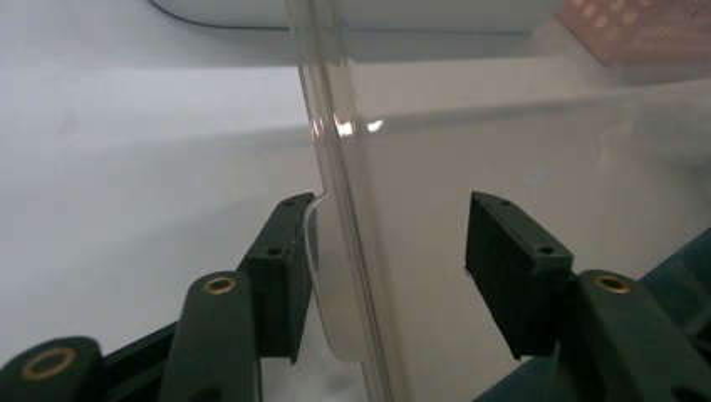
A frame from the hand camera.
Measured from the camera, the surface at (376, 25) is 0.207 m away.
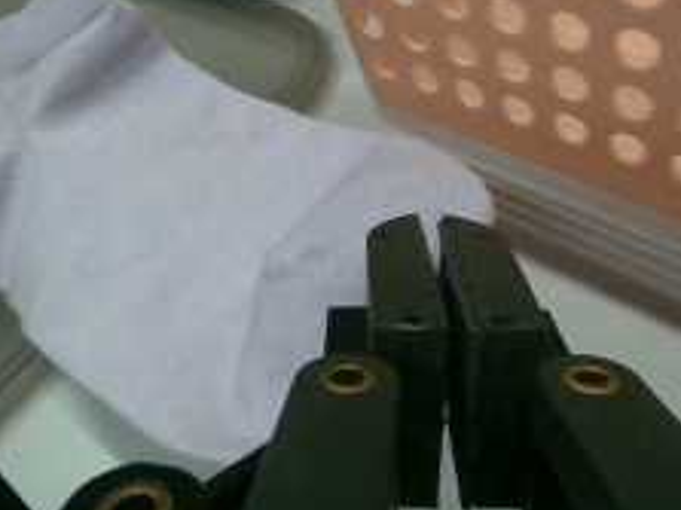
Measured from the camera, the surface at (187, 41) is 0.261 m away.
